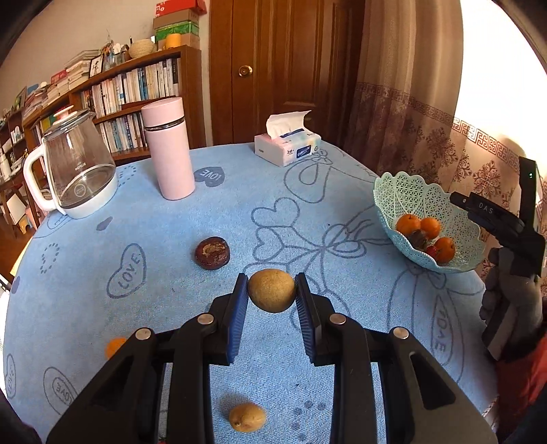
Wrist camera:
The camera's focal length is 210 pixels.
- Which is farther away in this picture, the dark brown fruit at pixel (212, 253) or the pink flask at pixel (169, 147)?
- I'd go with the pink flask.
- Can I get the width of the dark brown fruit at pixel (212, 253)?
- My estimate is 4.0 centimeters.
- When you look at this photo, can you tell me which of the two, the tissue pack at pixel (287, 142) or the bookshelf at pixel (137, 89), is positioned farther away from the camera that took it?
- The bookshelf, it's more distant.
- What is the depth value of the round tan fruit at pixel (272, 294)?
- Maybe 10.4 centimeters.
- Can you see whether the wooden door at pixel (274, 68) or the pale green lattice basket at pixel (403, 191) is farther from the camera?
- The wooden door sits farther back.
